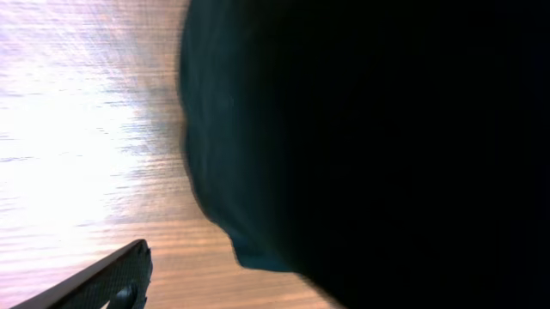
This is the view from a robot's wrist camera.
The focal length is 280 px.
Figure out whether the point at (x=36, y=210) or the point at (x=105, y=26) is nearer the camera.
the point at (x=105, y=26)
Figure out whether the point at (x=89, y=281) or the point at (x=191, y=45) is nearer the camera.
the point at (x=89, y=281)
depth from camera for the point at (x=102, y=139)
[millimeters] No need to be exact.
around 97 mm
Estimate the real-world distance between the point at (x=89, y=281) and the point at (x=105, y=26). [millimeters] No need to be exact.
around 67 mm
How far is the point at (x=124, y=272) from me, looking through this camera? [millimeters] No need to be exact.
around 79 mm
